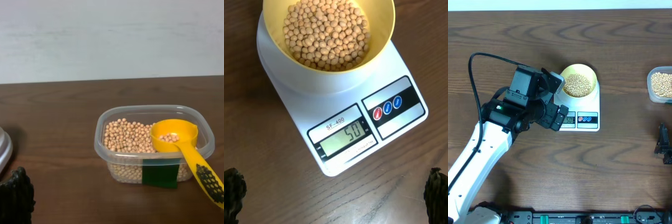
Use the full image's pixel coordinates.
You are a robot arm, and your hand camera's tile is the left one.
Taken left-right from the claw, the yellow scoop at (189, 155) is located 7 centimeters right.
